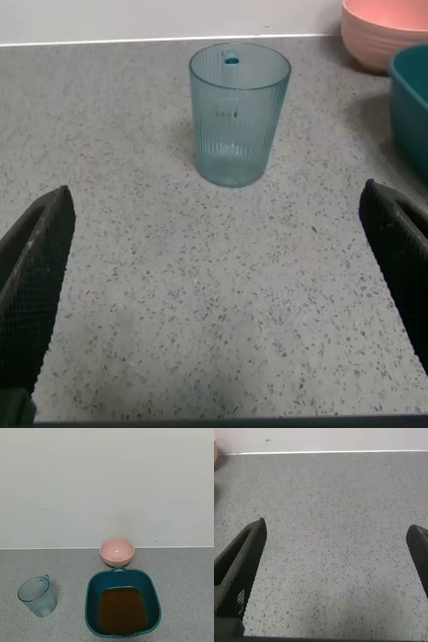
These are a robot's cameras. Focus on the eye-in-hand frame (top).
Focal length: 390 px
<question>How wide must the gripper open to fit around the cup at pixel column 238, row 114? Report lengths in mm. Number only.</question>
<answer>73</answer>
<question>How much length does the cup at pixel column 238, row 114 have? Report lengths in mm. Number only.</question>
<answer>132</answer>
<question>I want to know how far the cup at pixel column 238, row 114 is from the camera. Report lengths in mm. Number only.</question>
<answer>307</answer>
